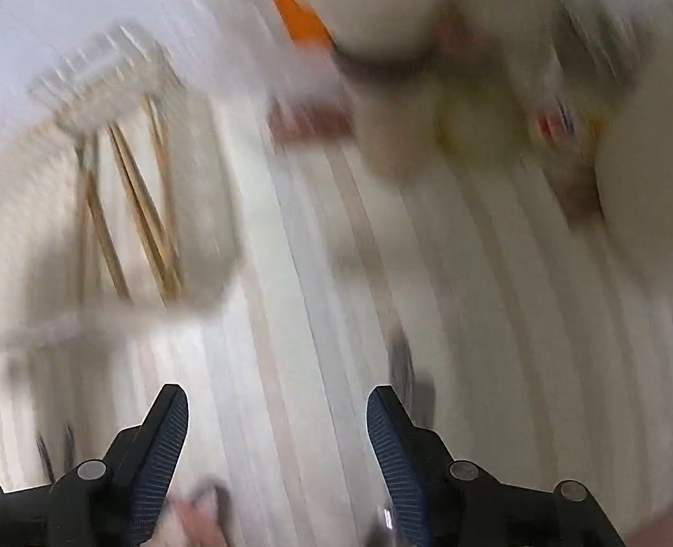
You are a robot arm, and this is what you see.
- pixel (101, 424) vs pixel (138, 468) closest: Pixel (138, 468).
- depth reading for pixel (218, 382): 25.7cm.
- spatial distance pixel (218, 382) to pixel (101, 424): 11.8cm.
